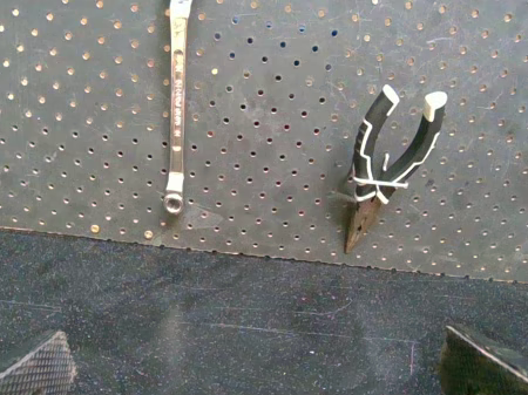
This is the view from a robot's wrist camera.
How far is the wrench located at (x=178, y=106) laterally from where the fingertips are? Close to 7.0 centimeters left.
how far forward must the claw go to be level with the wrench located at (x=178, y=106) About 24.3 centimeters along the axis.
